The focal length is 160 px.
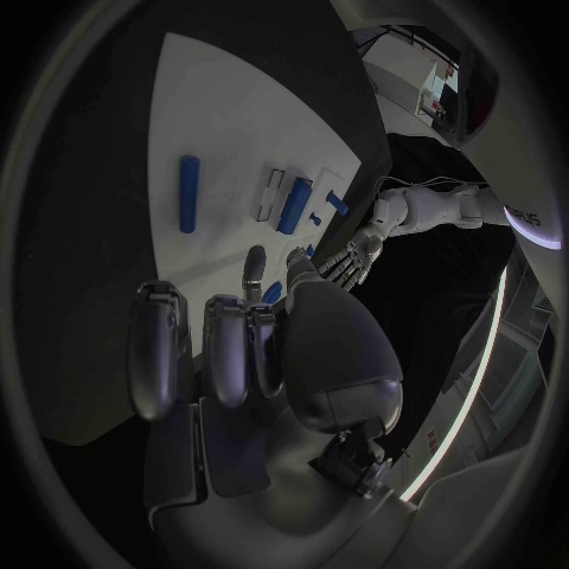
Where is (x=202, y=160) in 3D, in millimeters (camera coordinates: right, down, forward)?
(-63, -79, 105)

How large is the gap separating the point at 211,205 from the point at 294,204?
10.0cm

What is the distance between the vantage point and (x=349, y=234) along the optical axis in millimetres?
654

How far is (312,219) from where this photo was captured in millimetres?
302

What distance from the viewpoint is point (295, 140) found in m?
0.15

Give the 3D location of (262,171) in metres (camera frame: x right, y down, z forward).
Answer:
(-0.019, -0.097, 0.155)

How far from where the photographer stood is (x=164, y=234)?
118 millimetres

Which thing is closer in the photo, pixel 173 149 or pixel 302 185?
pixel 173 149

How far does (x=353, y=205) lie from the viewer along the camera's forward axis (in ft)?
1.51

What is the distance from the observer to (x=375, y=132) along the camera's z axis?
10.24 inches

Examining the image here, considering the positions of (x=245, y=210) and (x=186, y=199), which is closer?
(x=186, y=199)

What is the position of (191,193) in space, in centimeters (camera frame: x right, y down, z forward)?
(-6.7, -5.4, 10.2)

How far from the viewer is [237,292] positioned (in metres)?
0.25

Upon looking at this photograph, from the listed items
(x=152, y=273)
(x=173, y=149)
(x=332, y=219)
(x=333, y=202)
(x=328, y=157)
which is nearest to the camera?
(x=173, y=149)

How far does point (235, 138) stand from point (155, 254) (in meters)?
0.11

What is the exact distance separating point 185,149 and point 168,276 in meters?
0.10

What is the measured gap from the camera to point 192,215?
0.376 ft

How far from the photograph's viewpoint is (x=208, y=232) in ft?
0.51

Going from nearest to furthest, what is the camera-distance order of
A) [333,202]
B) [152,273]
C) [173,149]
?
[173,149] < [152,273] < [333,202]

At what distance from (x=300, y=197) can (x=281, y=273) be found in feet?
0.65

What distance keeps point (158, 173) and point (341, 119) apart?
24.2 cm

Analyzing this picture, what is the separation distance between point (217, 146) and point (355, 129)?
24.6 cm
